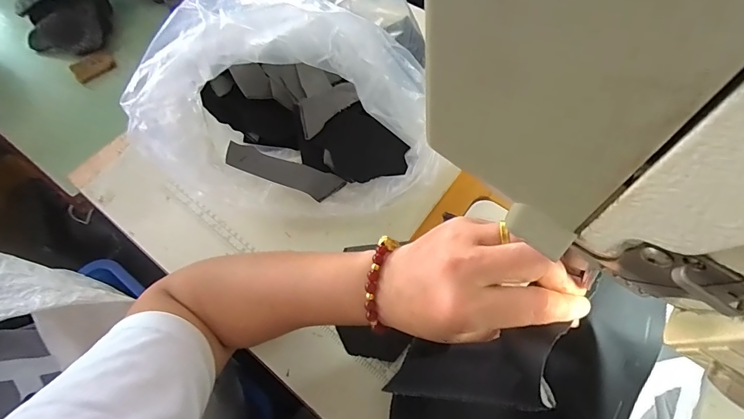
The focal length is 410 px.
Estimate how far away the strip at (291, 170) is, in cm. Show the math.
Edge pixels: (226, 151), (337, 190)
True size ≈ 13.3 cm
Size in pixels = √((337 − 226)² + (190 − 151)²) = 118 px
Distance from the camera = focal length × true size / size in pixels = 410 × 13.3 / 118 = 46.2 cm
